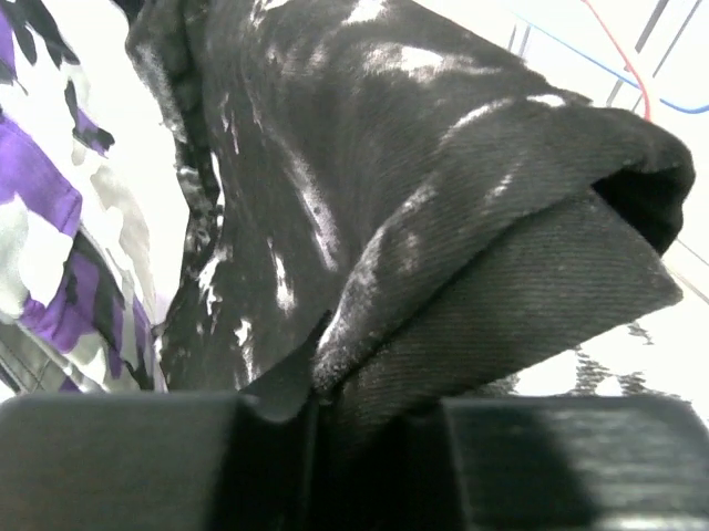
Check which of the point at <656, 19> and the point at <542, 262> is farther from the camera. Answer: the point at <656, 19>
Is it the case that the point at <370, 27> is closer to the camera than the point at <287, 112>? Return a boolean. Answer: true
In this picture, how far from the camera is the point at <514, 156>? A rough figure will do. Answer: around 68 millimeters
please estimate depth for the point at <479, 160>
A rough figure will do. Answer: around 70 millimeters
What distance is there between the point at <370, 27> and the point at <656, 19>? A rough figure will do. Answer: around 437 millimeters
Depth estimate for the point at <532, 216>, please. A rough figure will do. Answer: around 67 millimeters
